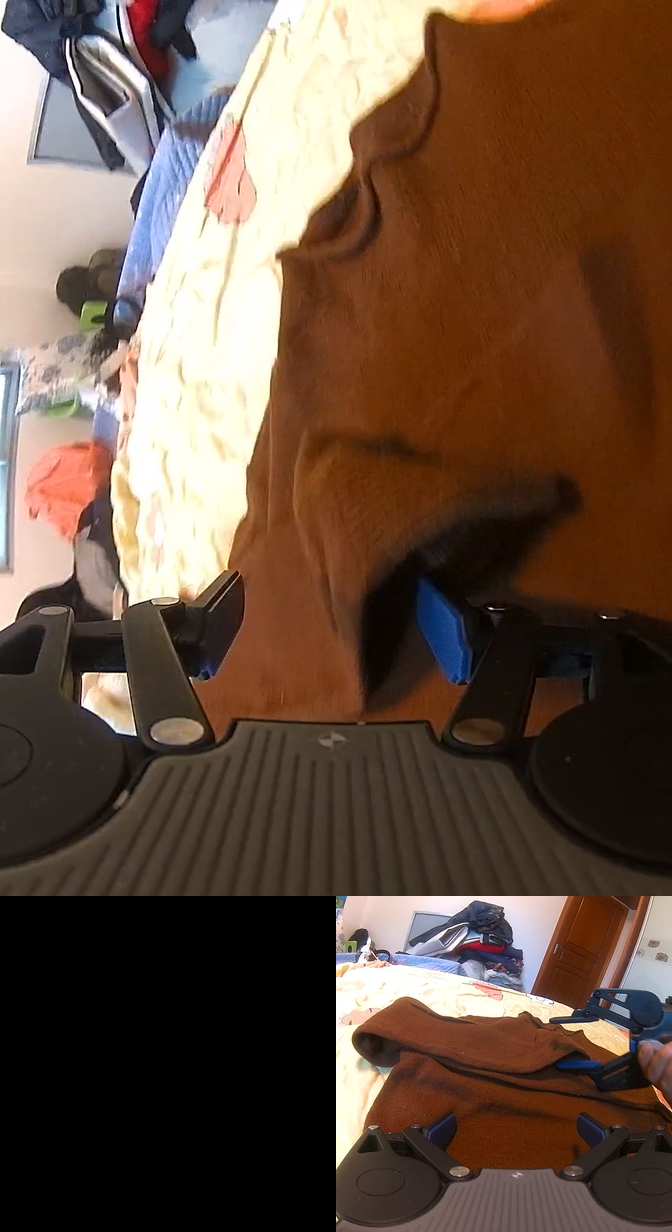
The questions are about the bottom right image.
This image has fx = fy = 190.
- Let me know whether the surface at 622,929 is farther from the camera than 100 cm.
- Yes.
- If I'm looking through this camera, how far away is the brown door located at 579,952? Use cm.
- About 208.2 cm from the camera.
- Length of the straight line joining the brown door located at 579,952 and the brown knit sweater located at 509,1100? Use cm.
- Roughly 260.0 cm.
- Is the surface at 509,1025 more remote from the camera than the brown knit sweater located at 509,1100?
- Yes.
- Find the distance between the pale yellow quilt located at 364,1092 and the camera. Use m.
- About 0.139 m.
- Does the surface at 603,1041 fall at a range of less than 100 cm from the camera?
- Yes.
